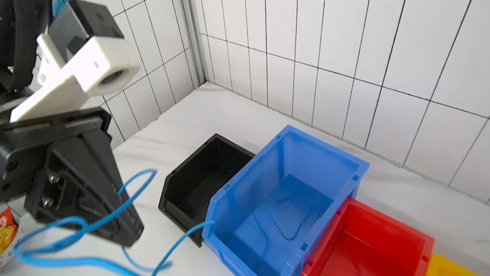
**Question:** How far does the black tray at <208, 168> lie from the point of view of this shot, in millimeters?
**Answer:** roughly 606 millimeters

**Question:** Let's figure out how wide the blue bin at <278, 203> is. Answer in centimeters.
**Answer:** roughly 15.4 centimeters

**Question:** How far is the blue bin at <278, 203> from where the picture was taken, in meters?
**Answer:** roughly 0.539 meters

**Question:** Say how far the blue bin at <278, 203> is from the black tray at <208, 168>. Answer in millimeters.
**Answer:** roughly 161 millimeters

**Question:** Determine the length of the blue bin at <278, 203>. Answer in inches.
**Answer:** roughly 9.8 inches

